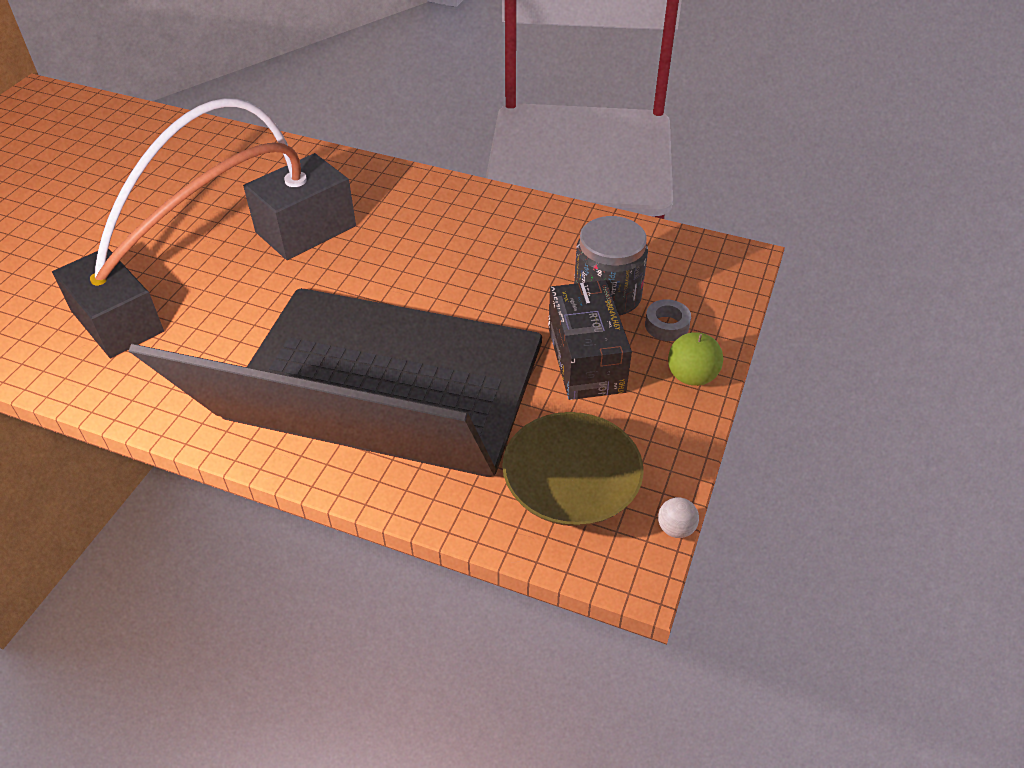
depth reading for the laptop at pixel column 376, row 364 - 1062 mm
the bowl at pixel column 572, row 468 range from camera - 971 mm
the ball at pixel column 678, row 517-to-point column 289, row 338 depth gap - 200 mm
the bowl at pixel column 572, row 468 / the laptop at pixel column 376, row 364 distance - 264 mm
